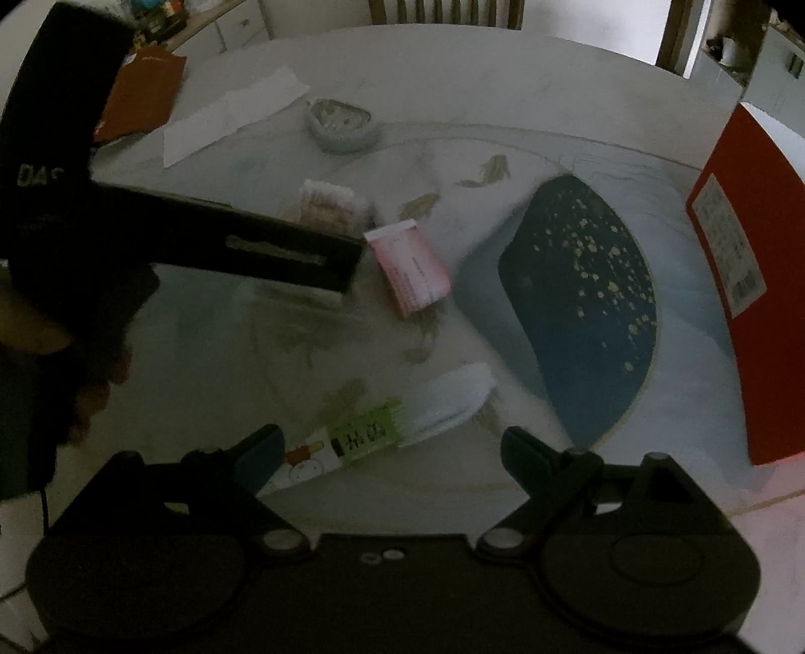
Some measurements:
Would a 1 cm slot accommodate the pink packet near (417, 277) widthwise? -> No
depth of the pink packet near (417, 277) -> 7.2 in
